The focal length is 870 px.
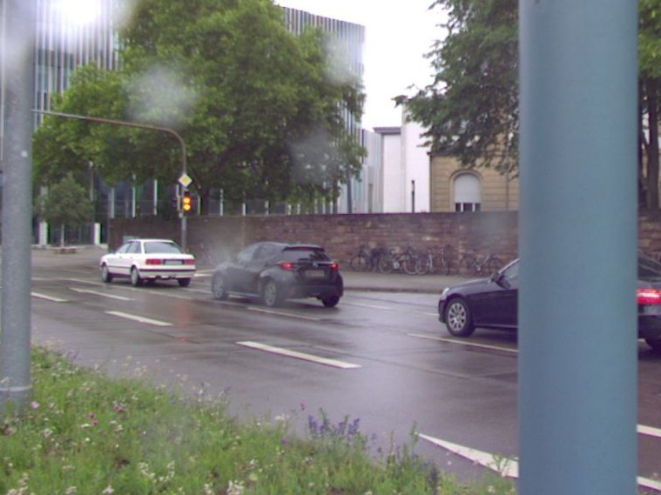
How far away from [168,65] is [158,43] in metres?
3.55

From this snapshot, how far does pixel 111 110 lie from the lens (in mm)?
41364

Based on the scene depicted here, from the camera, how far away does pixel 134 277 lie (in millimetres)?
26513

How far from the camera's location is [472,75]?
82.7 feet

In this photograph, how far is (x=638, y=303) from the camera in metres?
11.2

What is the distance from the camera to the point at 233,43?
4037 centimetres

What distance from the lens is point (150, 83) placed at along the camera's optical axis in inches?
1583

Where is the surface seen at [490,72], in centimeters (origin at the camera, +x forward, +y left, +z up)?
(2571, -484, 514)

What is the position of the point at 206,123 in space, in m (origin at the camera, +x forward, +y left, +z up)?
(39.11, 5.36, 5.31)

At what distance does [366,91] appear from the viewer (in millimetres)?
45344

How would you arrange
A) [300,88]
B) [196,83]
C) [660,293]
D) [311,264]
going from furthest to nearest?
1. [300,88]
2. [196,83]
3. [311,264]
4. [660,293]

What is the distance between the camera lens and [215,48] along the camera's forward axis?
4518 centimetres

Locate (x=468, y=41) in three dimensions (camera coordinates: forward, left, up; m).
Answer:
(25.50, -4.14, 6.00)

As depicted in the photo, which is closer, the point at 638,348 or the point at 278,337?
the point at 638,348

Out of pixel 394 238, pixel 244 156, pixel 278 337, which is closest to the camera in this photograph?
pixel 278 337

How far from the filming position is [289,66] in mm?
42796

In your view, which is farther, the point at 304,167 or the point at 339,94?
the point at 304,167

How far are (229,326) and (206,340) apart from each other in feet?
8.02

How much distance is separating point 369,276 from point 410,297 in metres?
7.86

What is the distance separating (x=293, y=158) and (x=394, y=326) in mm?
30837

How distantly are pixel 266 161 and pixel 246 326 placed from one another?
1360 inches

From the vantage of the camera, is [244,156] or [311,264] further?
[244,156]

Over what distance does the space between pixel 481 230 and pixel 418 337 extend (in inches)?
644
